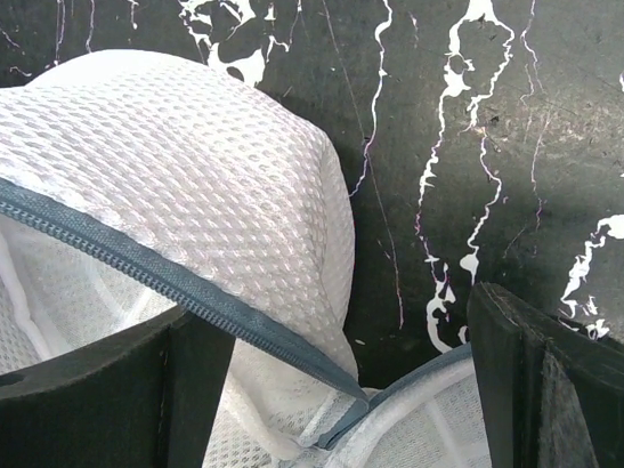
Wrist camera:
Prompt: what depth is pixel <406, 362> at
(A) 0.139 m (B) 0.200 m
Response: (B)

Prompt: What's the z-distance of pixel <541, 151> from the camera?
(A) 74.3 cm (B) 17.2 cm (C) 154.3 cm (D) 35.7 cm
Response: (B)

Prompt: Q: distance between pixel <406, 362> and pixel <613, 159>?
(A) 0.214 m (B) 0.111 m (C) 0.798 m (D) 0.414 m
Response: (B)

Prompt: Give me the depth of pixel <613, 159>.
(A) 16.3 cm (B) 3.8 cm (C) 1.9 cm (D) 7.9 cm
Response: (A)

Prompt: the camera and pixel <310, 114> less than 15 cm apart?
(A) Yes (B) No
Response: (B)

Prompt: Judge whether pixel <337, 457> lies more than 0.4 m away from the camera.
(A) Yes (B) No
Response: (B)

